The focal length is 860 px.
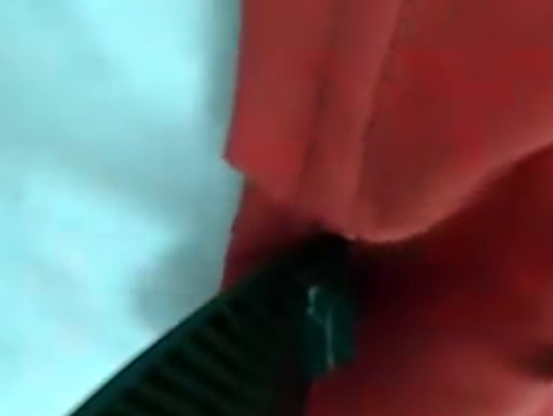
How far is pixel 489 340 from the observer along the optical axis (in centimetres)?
12.1

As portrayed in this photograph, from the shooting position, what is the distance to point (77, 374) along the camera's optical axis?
0.485ft

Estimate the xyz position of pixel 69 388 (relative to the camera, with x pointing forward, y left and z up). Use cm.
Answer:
(15.1, 3.3, -2.9)

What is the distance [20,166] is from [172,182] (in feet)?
0.065

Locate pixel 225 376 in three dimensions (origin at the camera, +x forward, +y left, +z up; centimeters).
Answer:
(10.3, 0.6, -1.9)

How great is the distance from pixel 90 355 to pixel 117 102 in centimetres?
5.0

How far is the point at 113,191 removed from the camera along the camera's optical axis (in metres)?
0.121

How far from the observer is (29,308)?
0.452 ft

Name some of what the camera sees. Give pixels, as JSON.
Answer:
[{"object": "red cloth", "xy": [544, 65]}]

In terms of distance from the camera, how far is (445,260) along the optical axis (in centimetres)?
12.3

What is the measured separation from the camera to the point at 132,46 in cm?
10.6

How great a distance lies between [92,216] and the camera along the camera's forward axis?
0.124 meters

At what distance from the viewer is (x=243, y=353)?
106 millimetres

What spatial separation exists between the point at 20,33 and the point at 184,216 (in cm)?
3.3
